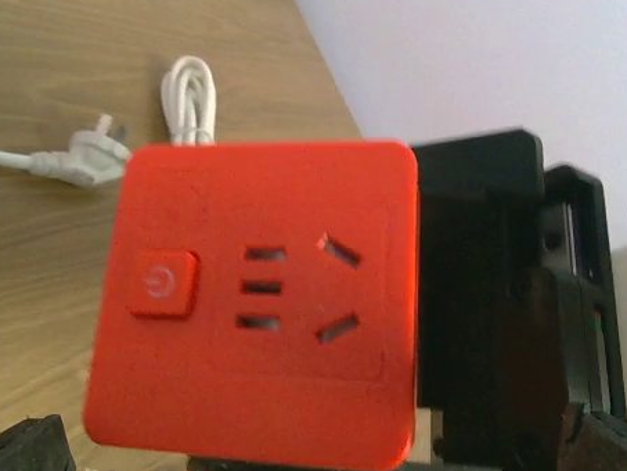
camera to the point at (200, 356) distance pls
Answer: 89 mm from the camera.
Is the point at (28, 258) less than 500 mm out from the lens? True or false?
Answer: true
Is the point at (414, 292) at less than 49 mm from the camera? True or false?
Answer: false
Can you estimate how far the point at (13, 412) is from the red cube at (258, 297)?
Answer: That's roughly 204 mm.
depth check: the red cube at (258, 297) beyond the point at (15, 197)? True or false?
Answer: false
